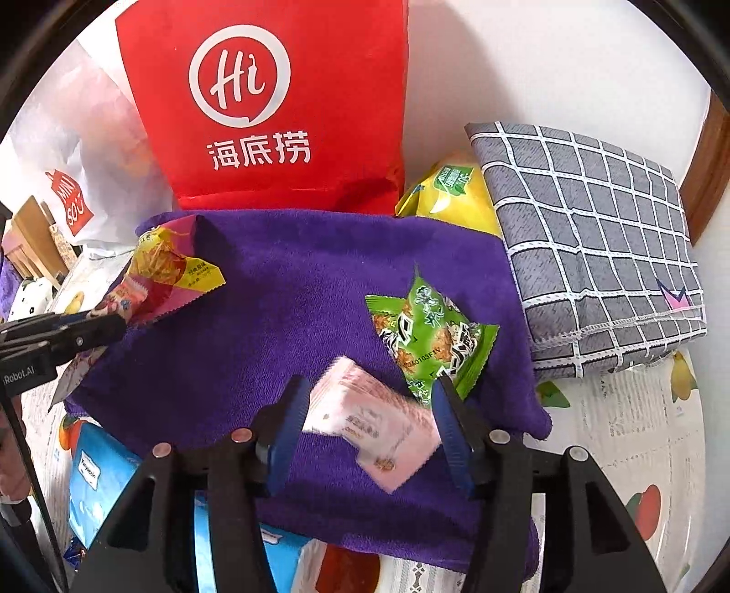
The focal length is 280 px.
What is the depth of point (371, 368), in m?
0.174
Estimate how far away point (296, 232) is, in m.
0.222
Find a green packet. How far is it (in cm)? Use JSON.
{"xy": [429, 338], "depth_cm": 13.9}
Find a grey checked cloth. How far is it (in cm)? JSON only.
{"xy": [591, 217], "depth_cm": 18.7}
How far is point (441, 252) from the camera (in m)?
0.202
